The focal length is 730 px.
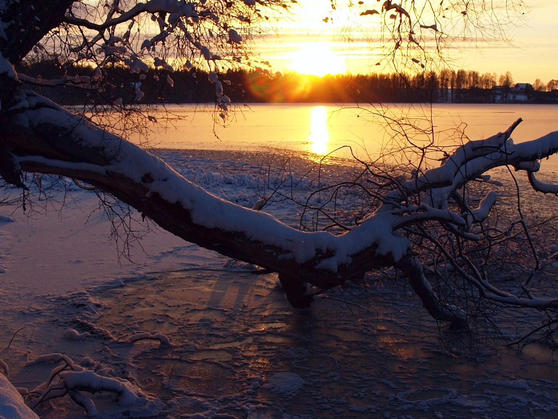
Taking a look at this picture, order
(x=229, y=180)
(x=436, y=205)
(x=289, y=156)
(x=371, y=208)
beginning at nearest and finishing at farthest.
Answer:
(x=436, y=205) → (x=371, y=208) → (x=229, y=180) → (x=289, y=156)

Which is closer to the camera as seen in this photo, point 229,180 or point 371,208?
point 371,208

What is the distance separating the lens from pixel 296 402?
257 inches

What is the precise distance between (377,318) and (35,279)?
4655mm

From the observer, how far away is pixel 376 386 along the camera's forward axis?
22.8ft

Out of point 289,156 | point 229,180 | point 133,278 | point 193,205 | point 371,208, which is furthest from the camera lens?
point 289,156

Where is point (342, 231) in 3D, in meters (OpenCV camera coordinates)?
(0.77, 0.28, 8.94)

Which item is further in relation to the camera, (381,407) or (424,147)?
(424,147)

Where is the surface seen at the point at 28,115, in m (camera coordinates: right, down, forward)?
(-1.93, -0.71, 5.77)

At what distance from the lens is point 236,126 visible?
125 feet

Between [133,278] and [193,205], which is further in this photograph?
[133,278]

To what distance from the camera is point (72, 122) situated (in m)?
5.85

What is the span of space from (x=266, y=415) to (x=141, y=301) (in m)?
3.64

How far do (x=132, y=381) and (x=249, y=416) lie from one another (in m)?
1.32

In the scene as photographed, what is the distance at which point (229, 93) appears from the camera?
1106 centimetres

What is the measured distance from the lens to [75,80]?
26.4 feet

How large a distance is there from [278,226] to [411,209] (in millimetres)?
1424

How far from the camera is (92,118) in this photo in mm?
8665

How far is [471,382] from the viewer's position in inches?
278

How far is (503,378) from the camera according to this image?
7216mm

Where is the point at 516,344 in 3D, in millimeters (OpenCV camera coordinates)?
(2708, 1534, 8205)

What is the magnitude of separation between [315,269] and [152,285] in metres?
3.97

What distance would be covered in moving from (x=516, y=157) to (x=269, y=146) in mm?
20335
